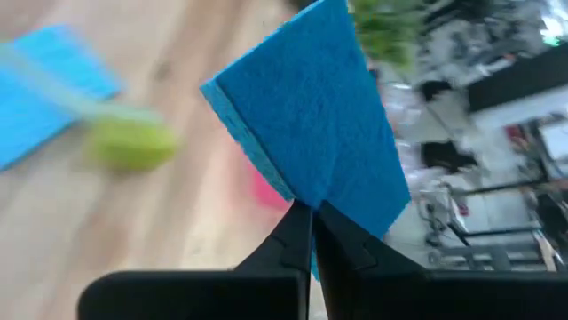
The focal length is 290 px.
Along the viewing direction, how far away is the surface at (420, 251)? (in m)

2.572

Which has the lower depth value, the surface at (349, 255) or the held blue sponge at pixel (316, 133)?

surface at (349, 255)

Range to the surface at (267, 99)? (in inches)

3.6

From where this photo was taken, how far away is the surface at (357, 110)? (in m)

0.110

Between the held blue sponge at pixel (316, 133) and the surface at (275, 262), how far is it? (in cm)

5.2

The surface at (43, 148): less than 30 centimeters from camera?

Yes.

